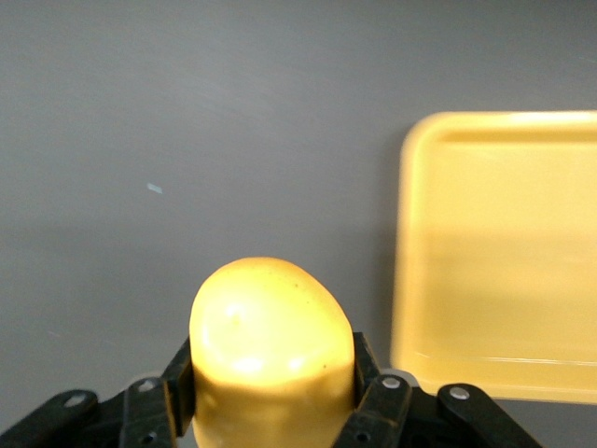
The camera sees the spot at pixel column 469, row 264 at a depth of 34.4 centimetres.
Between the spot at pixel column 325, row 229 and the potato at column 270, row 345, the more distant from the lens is the spot at pixel column 325, row 229.
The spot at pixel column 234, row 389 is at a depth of 11.7 centimetres.
